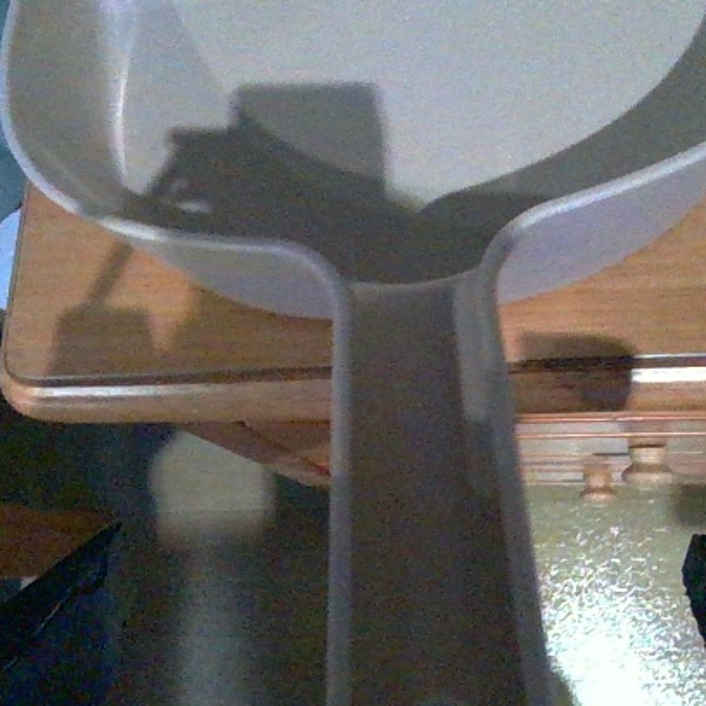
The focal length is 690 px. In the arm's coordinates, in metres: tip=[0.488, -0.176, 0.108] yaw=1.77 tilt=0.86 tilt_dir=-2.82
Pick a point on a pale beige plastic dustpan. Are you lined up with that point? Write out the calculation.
Pale beige plastic dustpan: pixel (452, 89)
Where the gripper would land if it went straight down: (408, 557)
Offset right in the image ~ 0.013 m
Offset up in the image ~ 0.144 m
Image right, in the arm's axes = (cos(yaw), sin(yaw)) = (cos(1.77), sin(1.77)) = (-0.198, 0.980)
Image up, in the arm's axes = (-sin(yaw), cos(yaw)) = (-0.980, -0.198)
Move = offset right * image right + offset up * image up = 0.013 * (-0.198, 0.980) + 0.144 * (-0.980, -0.198) = (-0.144, -0.016) m
New position = tip + move = (0.488, -0.176) + (-0.144, -0.016) = (0.344, -0.192) m
Distance to move = sqrt((-0.144)**2 + (-0.016)**2) = 0.145 m
Lined up (within 0.02 m)? 0.145 >= 0.02, so no
